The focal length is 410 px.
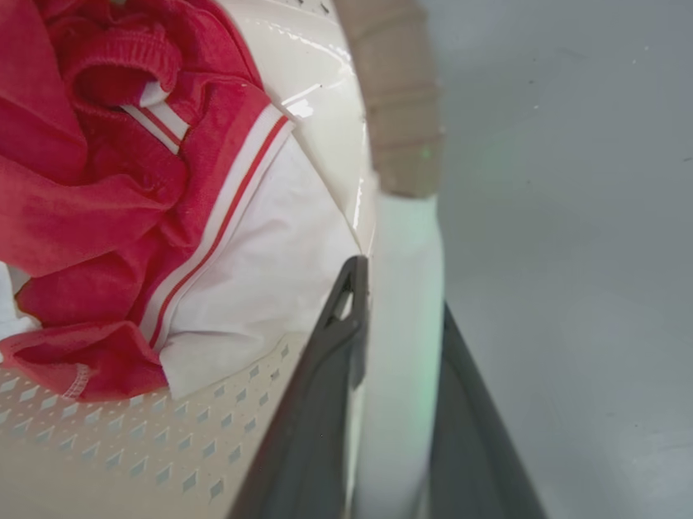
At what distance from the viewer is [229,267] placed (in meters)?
0.225

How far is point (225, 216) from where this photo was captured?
222mm

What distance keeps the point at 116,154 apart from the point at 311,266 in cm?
11.2

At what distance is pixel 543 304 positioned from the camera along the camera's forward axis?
8.66 inches

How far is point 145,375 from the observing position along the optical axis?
0.227 meters

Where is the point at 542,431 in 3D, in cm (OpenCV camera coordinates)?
(11.9, 10.5, 24.2)

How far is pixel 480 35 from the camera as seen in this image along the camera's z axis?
18.6 centimetres

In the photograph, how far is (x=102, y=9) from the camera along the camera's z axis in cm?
19.2

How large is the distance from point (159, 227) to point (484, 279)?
17.8 centimetres

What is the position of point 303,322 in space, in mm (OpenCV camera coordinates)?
(-23, 35, 230)

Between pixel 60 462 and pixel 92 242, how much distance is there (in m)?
0.102

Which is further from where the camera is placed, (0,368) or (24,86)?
(0,368)

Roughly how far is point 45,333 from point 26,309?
0.053 feet

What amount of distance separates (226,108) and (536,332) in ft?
0.679

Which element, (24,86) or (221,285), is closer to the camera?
(24,86)

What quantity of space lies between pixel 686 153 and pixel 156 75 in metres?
0.257

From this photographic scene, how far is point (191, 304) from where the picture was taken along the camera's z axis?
229 millimetres

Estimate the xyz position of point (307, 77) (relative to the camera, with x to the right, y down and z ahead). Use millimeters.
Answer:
(-20, -93, 207)

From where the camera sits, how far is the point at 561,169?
0.640 ft

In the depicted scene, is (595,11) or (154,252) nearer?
(595,11)

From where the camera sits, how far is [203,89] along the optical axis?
20.9 centimetres
